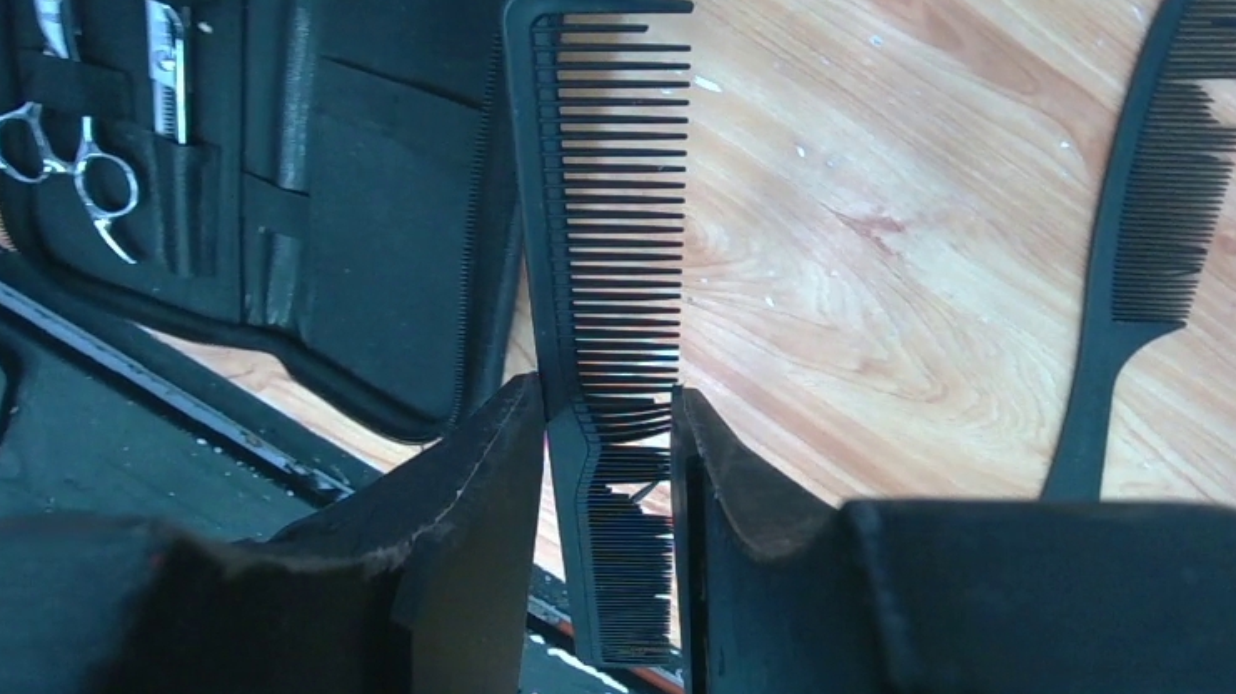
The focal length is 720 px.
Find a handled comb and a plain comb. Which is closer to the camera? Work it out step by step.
Handled comb: at (1170, 194), depth ≈ 22.4 cm
Plain comb: at (602, 162), depth ≈ 11.8 cm
Comparison: 11.8 < 22.4
Answer: plain comb
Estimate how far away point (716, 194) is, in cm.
24.7
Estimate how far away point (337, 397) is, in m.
0.267
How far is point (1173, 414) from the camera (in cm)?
25.2
